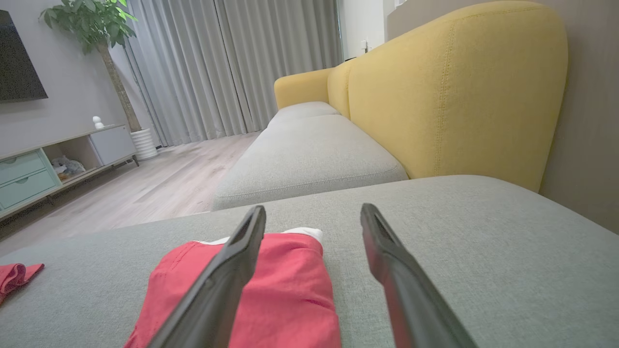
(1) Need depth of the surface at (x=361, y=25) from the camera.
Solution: The depth is 2042 millimeters.
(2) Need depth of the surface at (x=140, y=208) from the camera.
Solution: The depth is 1553 millimeters.
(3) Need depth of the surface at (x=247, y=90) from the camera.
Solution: The depth is 3361 millimeters.
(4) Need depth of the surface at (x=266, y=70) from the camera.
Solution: The depth is 3272 millimeters.
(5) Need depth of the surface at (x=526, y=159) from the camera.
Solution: The depth is 544 millimeters.
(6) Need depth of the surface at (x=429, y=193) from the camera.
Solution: The depth is 406 millimeters.
